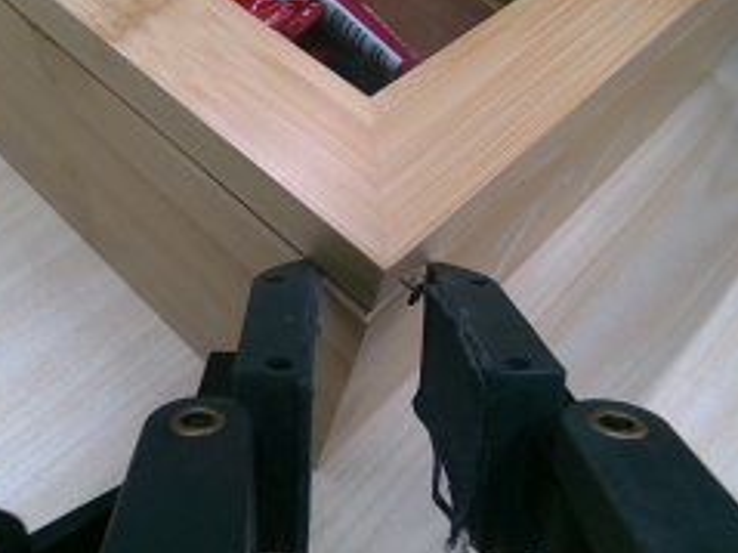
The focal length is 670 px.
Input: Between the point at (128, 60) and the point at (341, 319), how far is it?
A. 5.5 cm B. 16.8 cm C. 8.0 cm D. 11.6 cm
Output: A
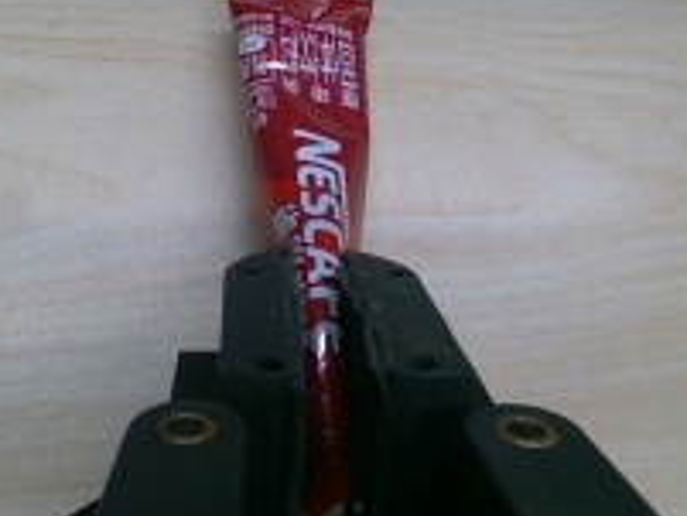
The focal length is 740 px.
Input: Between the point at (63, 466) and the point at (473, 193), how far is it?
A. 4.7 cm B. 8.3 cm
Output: B
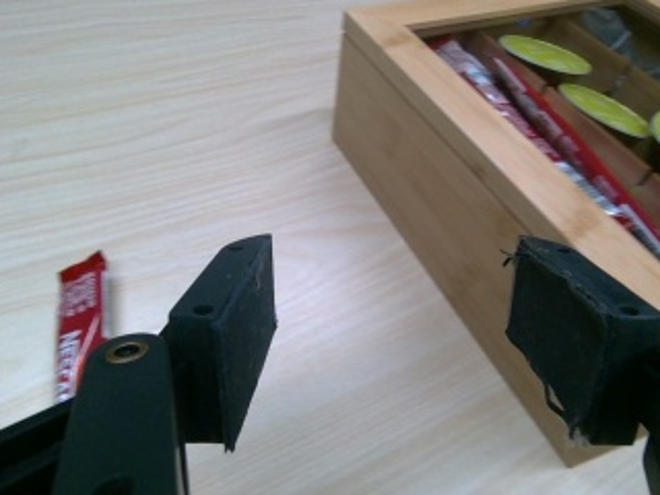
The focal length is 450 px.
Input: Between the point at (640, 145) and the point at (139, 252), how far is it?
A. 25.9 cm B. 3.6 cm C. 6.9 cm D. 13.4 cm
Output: A
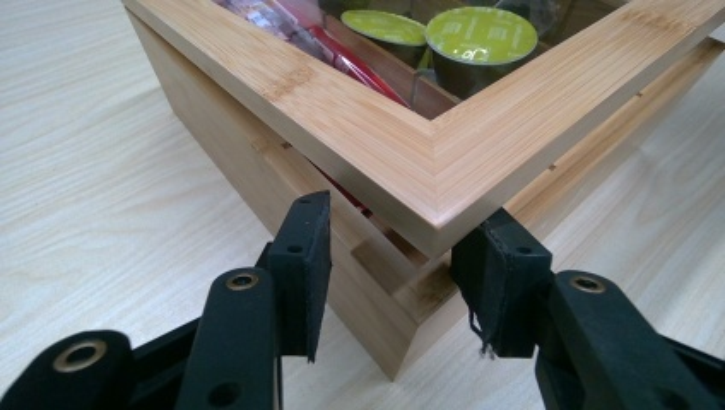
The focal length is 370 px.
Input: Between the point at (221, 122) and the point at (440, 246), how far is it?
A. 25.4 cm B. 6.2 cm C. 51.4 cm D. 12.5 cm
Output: D
